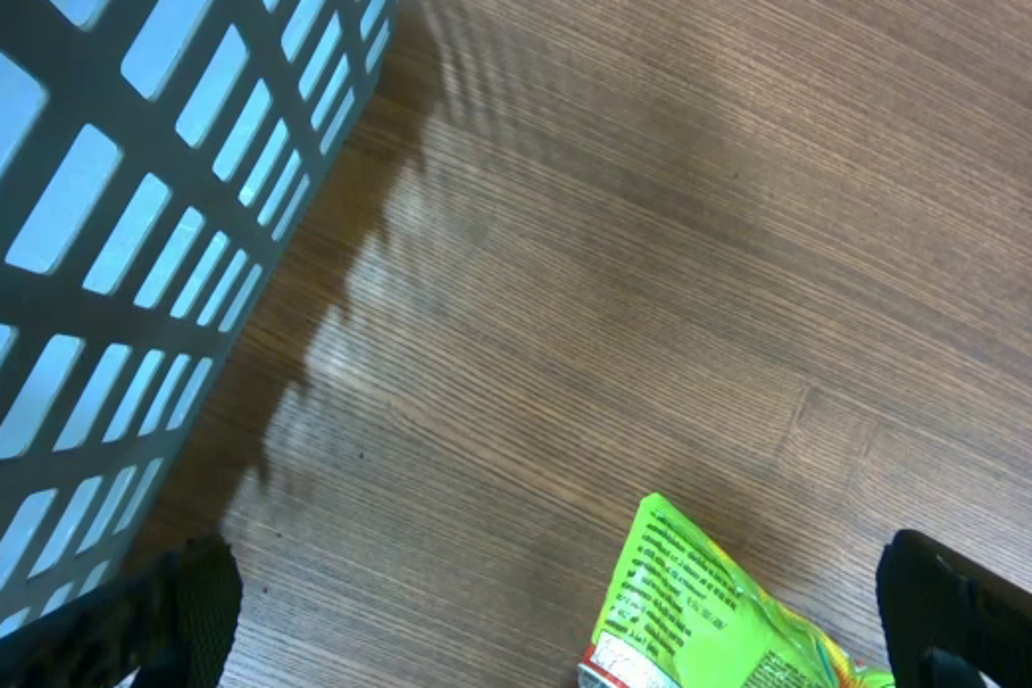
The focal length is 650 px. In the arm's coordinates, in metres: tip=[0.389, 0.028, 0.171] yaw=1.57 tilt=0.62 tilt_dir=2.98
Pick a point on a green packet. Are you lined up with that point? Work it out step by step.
Green packet: at (694, 635)
Going straight down, the gripper lands at: (510, 486)
Error right in the image ≈ 0.072 m
Error up in the image ≈ -0.055 m
Image right, in the arm's axes = (cos(yaw), sin(yaw)) = (cos(1.57), sin(1.57)) = (0.001, 1.000)
Image up, in the arm's axes = (-sin(yaw), cos(yaw)) = (-1.000, 0.001)
Move = error right · image right + error up · image up = 0.072 · (0.001, 1.000) + (-0.055) · (-1.000, 0.001) = (0.055, 0.072) m
Target = tip + move = (0.389, 0.028) + (0.055, 0.072) = (0.444, 0.100) m
Distance to move = √(0.055² + 0.072²) = 0.091 m
Lined up (within 0.02 m)? 0.091 ≥ 0.02, so no
